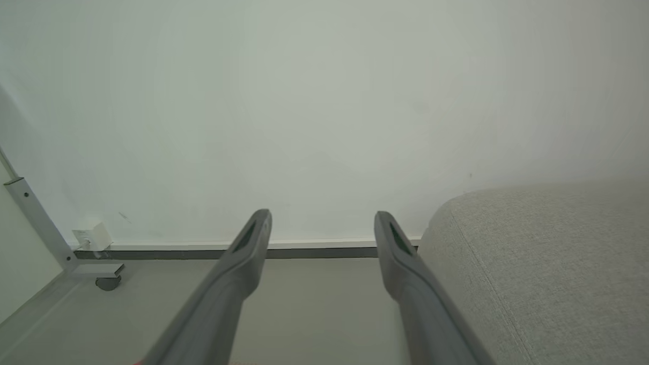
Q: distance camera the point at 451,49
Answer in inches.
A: 20.6 inches
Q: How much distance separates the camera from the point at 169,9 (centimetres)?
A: 55.4 centimetres
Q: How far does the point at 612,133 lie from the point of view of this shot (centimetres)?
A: 54.5 centimetres
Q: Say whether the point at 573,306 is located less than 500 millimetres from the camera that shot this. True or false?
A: true
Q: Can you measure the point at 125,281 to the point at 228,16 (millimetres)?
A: 822 millimetres
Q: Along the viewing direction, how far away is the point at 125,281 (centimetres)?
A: 79.4 centimetres
